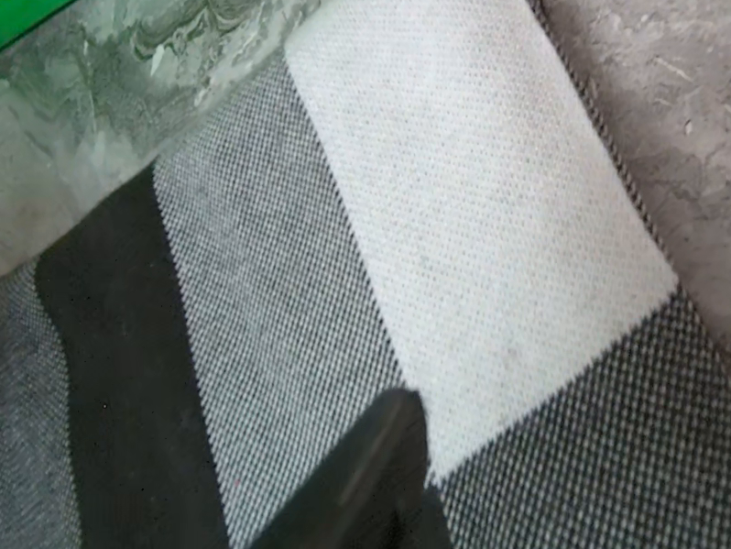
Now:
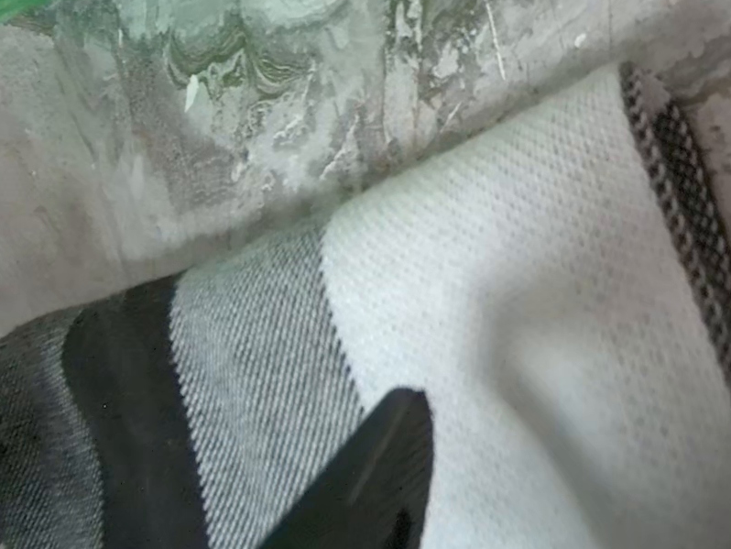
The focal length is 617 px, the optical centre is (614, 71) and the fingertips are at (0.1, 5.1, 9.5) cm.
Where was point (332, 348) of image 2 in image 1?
[293, 105]
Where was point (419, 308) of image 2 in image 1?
[357, 52]
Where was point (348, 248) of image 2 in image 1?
[304, 36]
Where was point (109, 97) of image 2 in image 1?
[71, 99]
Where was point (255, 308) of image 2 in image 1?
[232, 116]
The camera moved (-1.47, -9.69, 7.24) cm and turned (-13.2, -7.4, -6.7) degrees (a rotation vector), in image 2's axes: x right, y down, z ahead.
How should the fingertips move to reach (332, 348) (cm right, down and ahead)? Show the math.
In image 1: (293, 105)
Lens distortion: small
Without the rotation = (293, 105) rotated by (13.2, 7.4, 6.7) degrees = (390, -68)
Disparity in y = -68 − 348 = -416 px
Pixels from centre = -68 − 71 = -139 px
Depth = (focal length × move down − pixels from centre × move ahead) / disparity = (617 × (-9.69) − (-139) × 7.24) / (-416) = (-5978.73 − (-1006.36)) / (-416) = -4972.37 / (-416) = 12.0 cm
Right of the camera ≈ -5.4 cm
Down from the camera ≈ 5.0 cm
From the fingertips = (right, down, depth) − fingertips = (-5.4, 5.0, 12.0) − (0.1, 5.1, 9.5) = (-5.5, -0.1, 2.5) cm
Would the fingertips close on that exact spot? no
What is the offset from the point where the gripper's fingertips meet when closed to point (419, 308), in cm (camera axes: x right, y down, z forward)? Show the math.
In image 1: (357, 52)
Lens distortion: small
Without the rotation = (357, 52) rotated by (13.2, 7.4, 6.7) degrees = (451, -115)
Disparity in y = -115 − 308 = -423 px
Pixels from centre = -115 − 71 = -186 px
Depth = (focal length × move down − pixels from centre × move ahead) / disparity = (617 × (-9.69) − (-186) × 7.24) / (-423) = (-5978.73 − (-1346.64)) / (-423) = -4632.09 / (-423) = 11.0 cm
Right of the camera ≈ -3.5 cm
Down from the camera ≈ 3.9 cm
From the fingertips = (right, down, depth) − fingertips = (-3.5, 3.9, 11.0) − (0.1, 5.1, 9.5) = (-3.6, -1.2, 1.5) cm
Would the fingertips close on that exact spot? no
